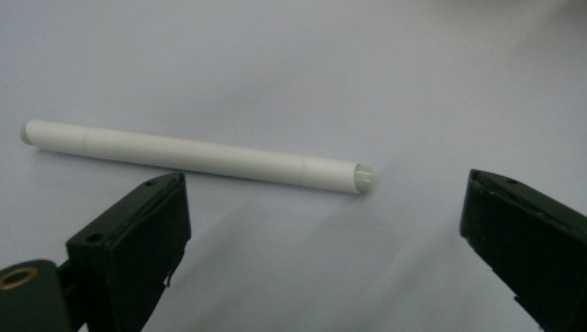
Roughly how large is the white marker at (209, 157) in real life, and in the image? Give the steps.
True size ≈ 14.7 cm
Endpoints: (21, 133), (371, 179)
Size in the image = √((371 - 21)² + (179 - 133)²) = 353 px
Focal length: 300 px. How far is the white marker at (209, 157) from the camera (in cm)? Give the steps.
Distance = focal length · true size / size in the image = 300 · 14.7 / 353 = 12.5 cm
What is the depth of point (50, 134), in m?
0.125
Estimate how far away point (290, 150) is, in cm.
13.7
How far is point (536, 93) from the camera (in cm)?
15.5
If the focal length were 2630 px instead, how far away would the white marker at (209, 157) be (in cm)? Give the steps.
Distance = focal length · true size / size in the image = 2630 · 14.7 / 353 = 109.5 cm
